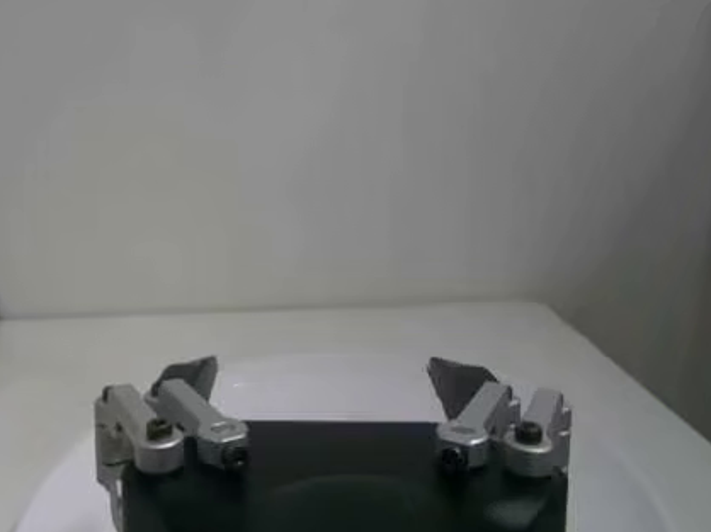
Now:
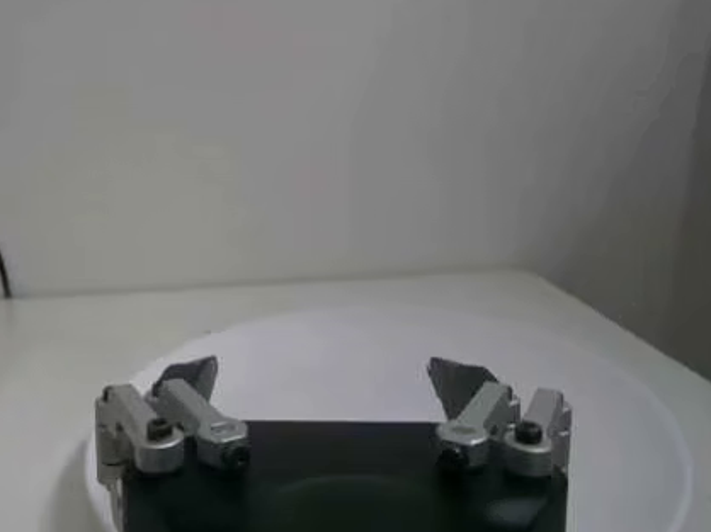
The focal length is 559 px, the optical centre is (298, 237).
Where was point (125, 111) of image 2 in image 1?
[111, 130]
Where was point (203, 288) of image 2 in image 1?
[193, 312]
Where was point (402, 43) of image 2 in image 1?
[403, 58]
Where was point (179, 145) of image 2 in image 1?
[167, 165]
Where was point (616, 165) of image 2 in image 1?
[636, 189]
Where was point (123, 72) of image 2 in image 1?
[109, 89]
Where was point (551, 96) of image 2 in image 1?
[566, 114]
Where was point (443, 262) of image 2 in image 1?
[445, 290]
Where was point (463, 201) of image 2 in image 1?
[468, 226]
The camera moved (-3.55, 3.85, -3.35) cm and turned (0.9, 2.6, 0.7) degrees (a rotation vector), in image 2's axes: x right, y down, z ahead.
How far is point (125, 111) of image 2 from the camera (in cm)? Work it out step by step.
Match in image 1: (111, 130)
Lens distortion: small
With the camera's turn undone = (111, 130) rotated by (-0.9, -2.6, -0.7) degrees = (82, 140)
Disparity in x = 82 - 125 = -43 px
Pixels from centre = 82 - 298 = -216 px
Depth = (focal length * move right - pixels from centre * move ahead) / disparity = (559 * (-3.55) - (-216) * (-3.35)) / (-43) = (-1984.45 - 723.6) / (-43) = -2708.05 / (-43) = 63.0 cm
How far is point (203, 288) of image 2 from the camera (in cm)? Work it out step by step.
Match in image 1: (193, 312)
Lens distortion: small
With the camera's turn undone = (193, 312) rotated by (-0.9, -2.6, -0.7) degrees = (167, 323)
Disparity in x = 167 - 203 = -36 px
Pixels from centre = 167 - 298 = -131 px
Depth = (focal length * move right - pixels from centre * move ahead) / disparity = (559 * (-3.55) - (-131) * (-3.35)) / (-36) = (-1984.45 - 438.85) / (-36) = -2423.3 / (-36) = 67.3 cm
